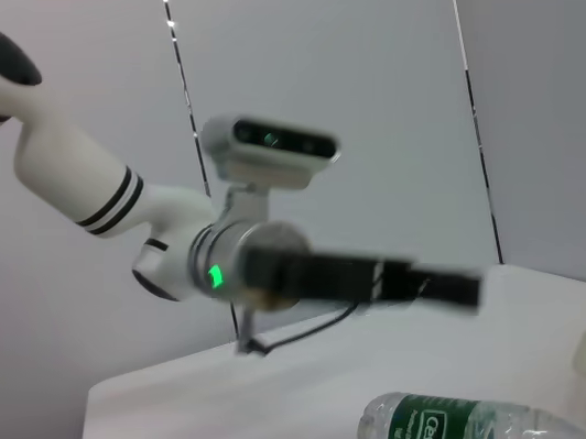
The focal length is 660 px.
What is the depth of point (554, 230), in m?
0.882
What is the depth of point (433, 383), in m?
0.624
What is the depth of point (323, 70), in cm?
91.8
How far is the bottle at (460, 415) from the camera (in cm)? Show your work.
Physical size ≈ 12.5 cm
Endpoints: (362, 415), (552, 415)
Apparent size = 552 − 362 = 190 px
Distance = focal length × physical size / apparent size = 660 × 12.5 / 190 = 43.4 cm
